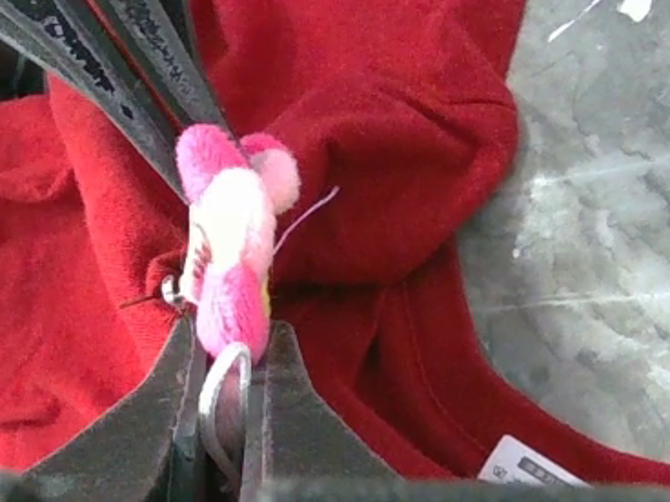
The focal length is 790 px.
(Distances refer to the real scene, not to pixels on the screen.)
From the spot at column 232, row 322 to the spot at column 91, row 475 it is 43 millimeters.
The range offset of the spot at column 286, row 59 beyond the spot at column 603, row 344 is 80 millimeters.
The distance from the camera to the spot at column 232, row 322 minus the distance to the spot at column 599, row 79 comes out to -66 millimeters.
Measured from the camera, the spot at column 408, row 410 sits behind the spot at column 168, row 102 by 55 millimeters.
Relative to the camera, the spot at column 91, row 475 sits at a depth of 75 millimeters.
